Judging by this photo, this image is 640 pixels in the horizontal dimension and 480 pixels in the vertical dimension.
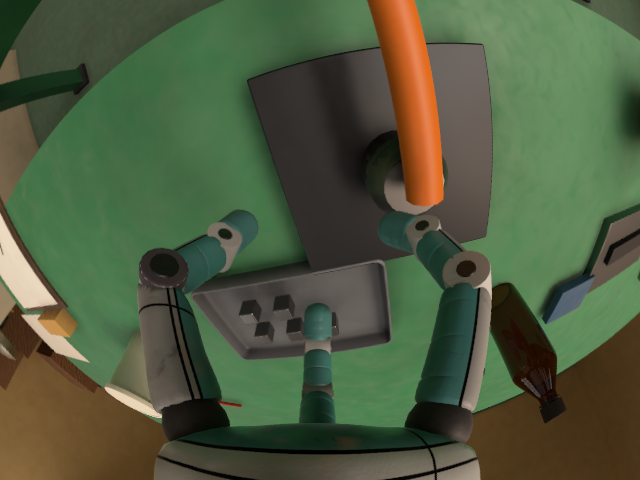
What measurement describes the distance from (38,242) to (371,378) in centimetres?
69.2

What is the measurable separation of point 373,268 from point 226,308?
19.1cm

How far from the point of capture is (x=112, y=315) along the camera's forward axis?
340mm

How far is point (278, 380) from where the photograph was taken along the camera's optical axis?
42.6 cm

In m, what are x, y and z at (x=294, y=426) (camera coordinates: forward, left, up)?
(0.032, 0.004, -0.030)

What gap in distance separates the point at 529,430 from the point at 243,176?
6817mm

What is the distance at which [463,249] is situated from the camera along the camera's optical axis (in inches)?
2.76

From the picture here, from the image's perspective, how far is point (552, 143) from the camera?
17.4 cm

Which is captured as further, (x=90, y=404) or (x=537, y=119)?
(x=90, y=404)

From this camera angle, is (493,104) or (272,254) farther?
(272,254)

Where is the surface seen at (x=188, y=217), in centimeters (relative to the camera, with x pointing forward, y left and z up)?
(23.0, 13.3, 2.3)

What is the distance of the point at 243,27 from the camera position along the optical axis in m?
0.136

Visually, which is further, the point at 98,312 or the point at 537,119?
the point at 98,312

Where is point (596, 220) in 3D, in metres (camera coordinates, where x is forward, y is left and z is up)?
(0.223, -0.444, 0.031)

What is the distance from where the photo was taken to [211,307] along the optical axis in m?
0.293

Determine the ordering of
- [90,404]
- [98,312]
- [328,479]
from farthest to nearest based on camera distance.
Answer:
[90,404], [98,312], [328,479]

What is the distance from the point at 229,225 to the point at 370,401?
1.920ft

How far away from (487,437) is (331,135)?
6.383 metres

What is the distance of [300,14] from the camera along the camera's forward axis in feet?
0.435

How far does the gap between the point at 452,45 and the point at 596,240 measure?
0.430 metres

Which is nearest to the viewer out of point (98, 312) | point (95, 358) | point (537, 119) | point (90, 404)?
point (537, 119)

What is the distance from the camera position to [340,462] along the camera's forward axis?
23mm

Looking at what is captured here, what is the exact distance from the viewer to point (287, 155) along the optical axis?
0.573 ft
